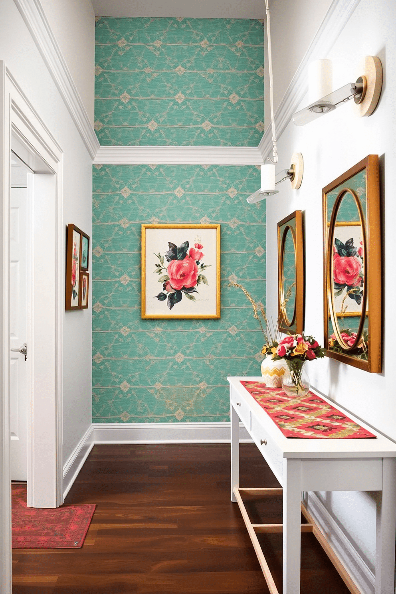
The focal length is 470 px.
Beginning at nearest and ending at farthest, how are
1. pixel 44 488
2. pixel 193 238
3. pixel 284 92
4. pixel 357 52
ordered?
pixel 357 52 < pixel 44 488 < pixel 284 92 < pixel 193 238

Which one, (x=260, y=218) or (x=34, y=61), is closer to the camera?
(x=34, y=61)

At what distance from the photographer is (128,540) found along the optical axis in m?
2.54

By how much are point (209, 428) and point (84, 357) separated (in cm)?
132

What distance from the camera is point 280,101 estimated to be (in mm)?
3527

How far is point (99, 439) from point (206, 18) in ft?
13.1

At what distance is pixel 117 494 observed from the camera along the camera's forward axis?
3.15 m

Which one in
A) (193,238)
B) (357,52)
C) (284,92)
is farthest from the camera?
(193,238)

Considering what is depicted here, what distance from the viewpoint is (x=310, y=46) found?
2.69 metres

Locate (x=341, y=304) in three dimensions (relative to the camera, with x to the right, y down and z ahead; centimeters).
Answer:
(68, 4, 224)

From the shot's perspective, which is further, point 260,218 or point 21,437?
point 260,218

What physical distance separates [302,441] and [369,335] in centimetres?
50

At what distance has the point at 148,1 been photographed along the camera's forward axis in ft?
13.4

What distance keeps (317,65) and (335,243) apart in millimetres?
819

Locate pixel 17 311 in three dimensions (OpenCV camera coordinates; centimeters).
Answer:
(-133, 11, 345)

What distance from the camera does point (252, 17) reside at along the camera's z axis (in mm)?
4355

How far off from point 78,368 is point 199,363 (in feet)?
3.86

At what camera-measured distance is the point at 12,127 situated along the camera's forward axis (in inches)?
82.7

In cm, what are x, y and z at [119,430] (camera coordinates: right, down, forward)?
(-71, 122, 428)

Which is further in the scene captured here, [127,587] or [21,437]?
[21,437]

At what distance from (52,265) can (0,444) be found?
132 cm

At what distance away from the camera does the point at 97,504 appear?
299cm

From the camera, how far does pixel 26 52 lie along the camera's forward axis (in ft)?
7.32
